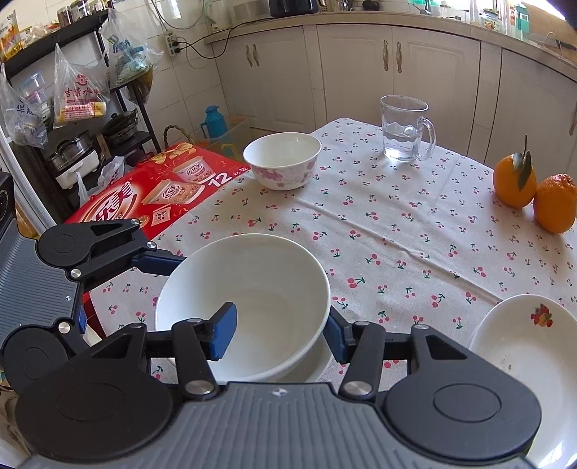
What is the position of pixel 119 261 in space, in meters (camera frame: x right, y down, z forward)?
(-0.107, 0.009, 0.158)

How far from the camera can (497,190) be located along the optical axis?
301mm

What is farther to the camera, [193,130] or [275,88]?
[193,130]

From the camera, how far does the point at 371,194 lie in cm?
34.7

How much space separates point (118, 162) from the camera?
0.877 metres

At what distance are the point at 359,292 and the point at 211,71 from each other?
1846 mm

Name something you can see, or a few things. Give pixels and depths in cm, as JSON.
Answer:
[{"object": "red printed box", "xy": [152, 191], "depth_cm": 50.1}]

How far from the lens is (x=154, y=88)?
1.309 metres

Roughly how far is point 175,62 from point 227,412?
1.838m

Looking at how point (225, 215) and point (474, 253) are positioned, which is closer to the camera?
point (474, 253)

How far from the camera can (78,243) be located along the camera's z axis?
14.5cm

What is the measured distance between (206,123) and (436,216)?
5.141ft

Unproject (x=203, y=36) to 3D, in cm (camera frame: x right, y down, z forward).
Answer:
(-49.4, -137.0, 129.7)

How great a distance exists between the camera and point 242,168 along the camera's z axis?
49.4cm

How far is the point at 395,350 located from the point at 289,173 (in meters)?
0.280

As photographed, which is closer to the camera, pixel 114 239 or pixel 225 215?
pixel 114 239

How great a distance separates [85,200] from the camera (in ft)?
2.963

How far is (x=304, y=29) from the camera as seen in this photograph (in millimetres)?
975
